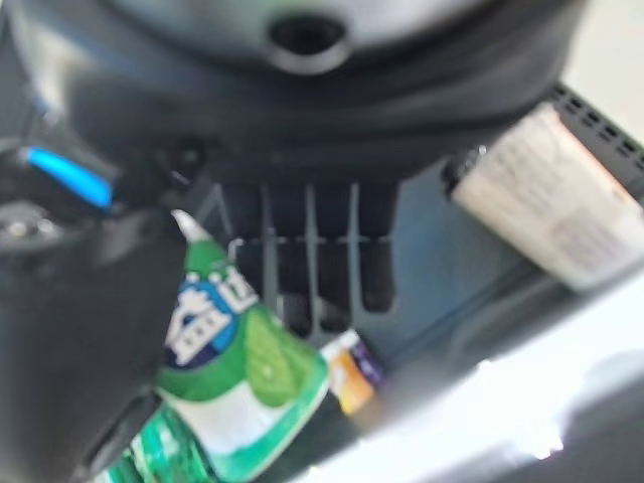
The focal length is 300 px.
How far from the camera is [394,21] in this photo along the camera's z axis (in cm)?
4.1

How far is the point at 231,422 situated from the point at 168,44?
87mm

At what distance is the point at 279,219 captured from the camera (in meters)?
0.117

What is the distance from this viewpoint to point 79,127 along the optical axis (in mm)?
52

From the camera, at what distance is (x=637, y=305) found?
0.133 m

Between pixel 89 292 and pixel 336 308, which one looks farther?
pixel 336 308

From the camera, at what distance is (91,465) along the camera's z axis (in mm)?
65

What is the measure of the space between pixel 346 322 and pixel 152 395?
2.75 inches

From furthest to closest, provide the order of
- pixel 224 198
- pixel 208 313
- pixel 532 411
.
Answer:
pixel 532 411, pixel 224 198, pixel 208 313

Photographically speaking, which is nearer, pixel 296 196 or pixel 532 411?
pixel 296 196

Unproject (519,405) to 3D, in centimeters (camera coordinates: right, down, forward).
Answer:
(9.8, 7.6, 15.0)

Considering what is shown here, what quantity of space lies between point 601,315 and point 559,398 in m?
0.045

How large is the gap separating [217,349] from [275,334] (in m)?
0.017

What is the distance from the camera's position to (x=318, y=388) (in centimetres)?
9.1

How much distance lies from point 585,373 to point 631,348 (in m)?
0.021

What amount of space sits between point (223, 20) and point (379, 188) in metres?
0.070

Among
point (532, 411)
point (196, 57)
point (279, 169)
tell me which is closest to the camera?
point (196, 57)

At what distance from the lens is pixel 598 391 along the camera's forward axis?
5.02 inches

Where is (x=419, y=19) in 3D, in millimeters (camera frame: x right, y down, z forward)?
(13, -32, 42)

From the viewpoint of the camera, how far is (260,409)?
3.36 inches

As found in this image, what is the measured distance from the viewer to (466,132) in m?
0.056

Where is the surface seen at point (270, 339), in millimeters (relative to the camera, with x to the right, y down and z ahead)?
(-15, 27, 92)

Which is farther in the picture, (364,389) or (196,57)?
(364,389)
